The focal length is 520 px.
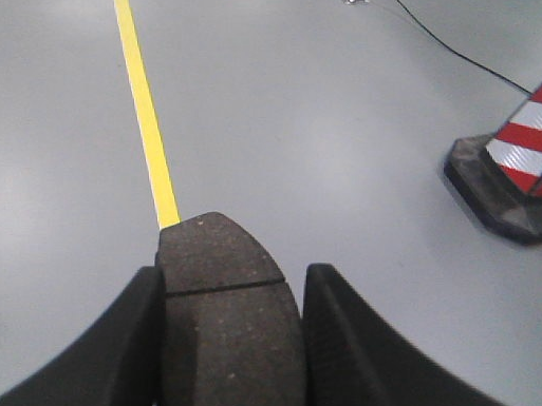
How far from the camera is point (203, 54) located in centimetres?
179.6

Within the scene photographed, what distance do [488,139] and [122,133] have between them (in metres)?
1.101

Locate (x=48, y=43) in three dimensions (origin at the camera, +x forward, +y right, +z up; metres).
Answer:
(1.704, -0.760, 0.544)

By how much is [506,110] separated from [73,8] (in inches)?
62.66

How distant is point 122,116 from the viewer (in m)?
1.532

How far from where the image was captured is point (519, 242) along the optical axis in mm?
1452

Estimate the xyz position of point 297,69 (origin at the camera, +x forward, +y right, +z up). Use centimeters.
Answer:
(181.9, 9.4, 47.5)

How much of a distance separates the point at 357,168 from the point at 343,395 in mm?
1481

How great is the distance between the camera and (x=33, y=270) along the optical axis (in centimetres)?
117.9

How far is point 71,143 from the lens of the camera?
4.708 feet

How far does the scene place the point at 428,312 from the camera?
4.203ft

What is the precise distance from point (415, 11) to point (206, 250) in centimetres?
228.3

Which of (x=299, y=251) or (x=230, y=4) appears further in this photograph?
(x=230, y=4)

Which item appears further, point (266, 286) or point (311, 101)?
point (311, 101)

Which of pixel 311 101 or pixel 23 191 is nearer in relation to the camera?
pixel 23 191

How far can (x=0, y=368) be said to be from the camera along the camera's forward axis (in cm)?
103.9

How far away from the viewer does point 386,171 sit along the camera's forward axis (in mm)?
1557

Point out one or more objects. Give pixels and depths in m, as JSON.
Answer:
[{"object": "grey floor", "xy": [29, 151], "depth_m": 1.396}]
